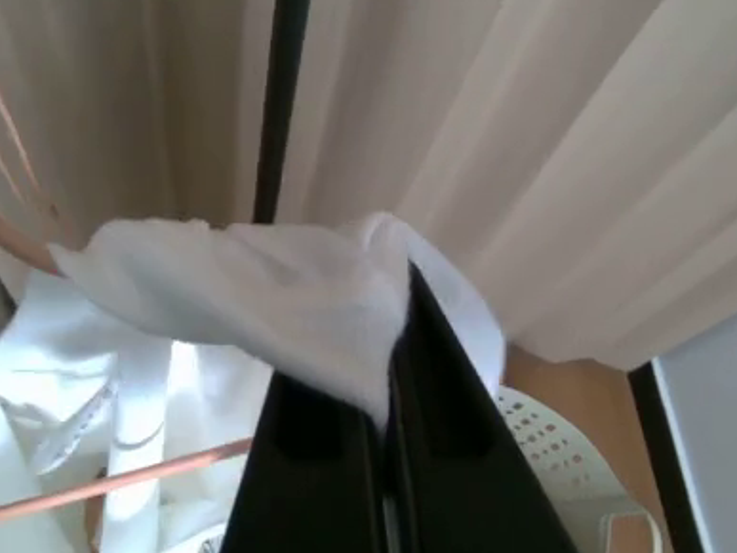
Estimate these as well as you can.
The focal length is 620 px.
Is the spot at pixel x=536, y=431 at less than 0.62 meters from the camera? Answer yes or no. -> no
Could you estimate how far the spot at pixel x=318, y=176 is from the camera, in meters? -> roughly 0.82 meters
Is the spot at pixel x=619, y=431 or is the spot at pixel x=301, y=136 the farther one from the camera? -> the spot at pixel x=619, y=431
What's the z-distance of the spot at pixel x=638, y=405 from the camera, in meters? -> roughly 1.51 meters
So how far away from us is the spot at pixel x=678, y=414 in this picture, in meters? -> roughly 1.39 meters
